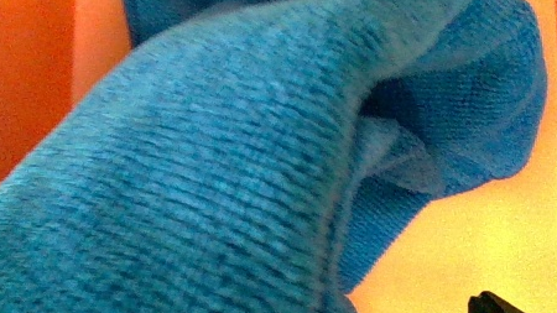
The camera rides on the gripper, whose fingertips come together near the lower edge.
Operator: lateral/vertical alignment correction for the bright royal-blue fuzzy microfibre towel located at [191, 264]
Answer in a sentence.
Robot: The move is 1.1 cm to the left and 2.8 cm up.
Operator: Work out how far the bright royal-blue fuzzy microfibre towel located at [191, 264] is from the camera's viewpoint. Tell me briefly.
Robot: About 6.8 cm.
